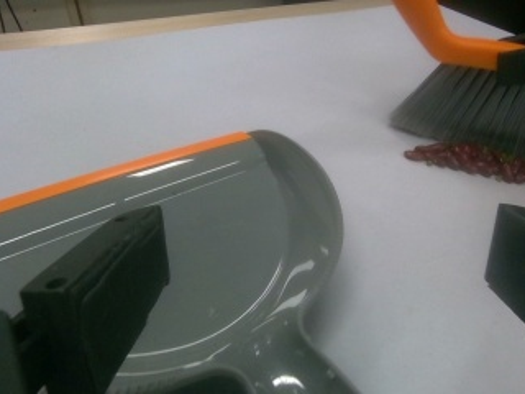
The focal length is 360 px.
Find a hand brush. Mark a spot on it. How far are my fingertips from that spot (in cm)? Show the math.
Where the fingertips would meet: pixel (324, 217), depth ≈ 11.2 cm
Hand brush: pixel (461, 109), depth ≈ 30.8 cm
Forward = object depth − fingertip depth = 30.8 − 11.2 = 19.6 cm
Right of the fingertips ≈ 13.8 cm
Down from the fingertips ≈ -8.3 cm
Straight-line distance = √(forward² + right² + down²) = √(19.6² + 13.8² + (-8.3)²) = 25.4 cm
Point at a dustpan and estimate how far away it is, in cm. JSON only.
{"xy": [240, 189], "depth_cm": 21.5}
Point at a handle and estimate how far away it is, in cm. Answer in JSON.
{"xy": [455, 50], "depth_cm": 24.7}
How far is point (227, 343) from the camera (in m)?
0.15
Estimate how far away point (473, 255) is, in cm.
20.5
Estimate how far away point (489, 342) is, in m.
0.17
